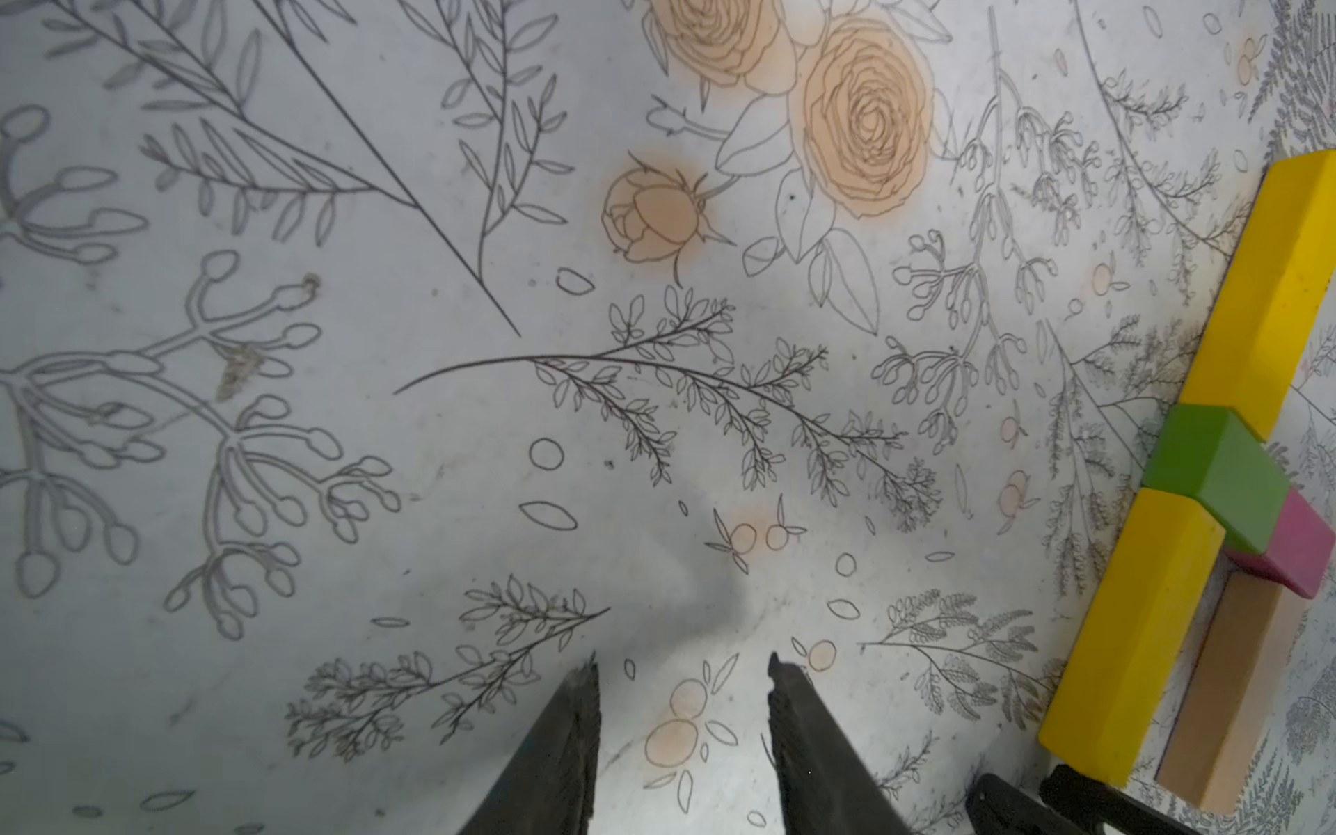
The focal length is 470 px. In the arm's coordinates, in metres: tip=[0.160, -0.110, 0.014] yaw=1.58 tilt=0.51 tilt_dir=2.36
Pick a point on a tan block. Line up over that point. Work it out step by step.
Tan block: pixel (1218, 694)
Going straight down, the gripper lands at: (659, 661)
Offset right in the image ≈ 0.238 m
Offset up in the image ≈ -0.066 m
Image right, in the arm's axes = (cos(yaw), sin(yaw)) = (cos(1.58), sin(1.58)) = (-0.009, 1.000)
Image up, in the arm's axes = (-sin(yaw), cos(yaw)) = (-1.000, -0.009)
Move = offset right · image right + offset up · image up = 0.238 · (-0.009, 1.000) + (-0.066) · (-1.000, -0.009) = (0.064, 0.239) m
New position = tip + move = (0.160, -0.110) + (0.064, 0.239) = (0.224, 0.129) m
Length of the move = √(0.064² + 0.239²) = 0.247 m
Lined up before the move (within 0.02 m)? 0.247 ≥ 0.02, so no
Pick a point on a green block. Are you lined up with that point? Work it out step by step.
Green block: pixel (1213, 465)
Going straight down, the gripper lands at: (659, 661)
Offset right in the image ≈ 0.183 m
Offset up in the image ≈ 0.028 m
Image right, in the arm's axes = (cos(yaw), sin(yaw)) = (cos(1.58), sin(1.58)) = (-0.009, 1.000)
Image up, in the arm's axes = (-sin(yaw), cos(yaw)) = (-1.000, -0.009)
Move = offset right · image right + offset up · image up = 0.183 · (-0.009, 1.000) + 0.028 · (-1.000, -0.009) = (-0.030, 0.183) m
New position = tip + move = (0.160, -0.110) + (-0.030, 0.183) = (0.130, 0.073) m
Length of the move = √((-0.030)² + 0.183²) = 0.185 m
Lined up (within 0.02 m)? 0.185 ≥ 0.02, so no
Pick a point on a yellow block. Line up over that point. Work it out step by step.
Yellow block: pixel (1101, 711)
Going straight down, the gripper lands at: (659, 661)
Offset right in the image ≈ 0.145 m
Offset up in the image ≈ -0.043 m
Image right, in the arm's axes = (cos(yaw), sin(yaw)) = (cos(1.58), sin(1.58)) = (-0.009, 1.000)
Image up, in the arm's axes = (-sin(yaw), cos(yaw)) = (-1.000, -0.009)
Move = offset right · image right + offset up · image up = 0.145 · (-0.009, 1.000) + (-0.043) · (-1.000, -0.009) = (0.042, 0.145) m
New position = tip + move = (0.160, -0.110) + (0.042, 0.145) = (0.202, 0.035) m
Length of the move = √(0.042² + 0.145²) = 0.151 m
Lined up before the move (within 0.02 m)? 0.151 ≥ 0.02, so no
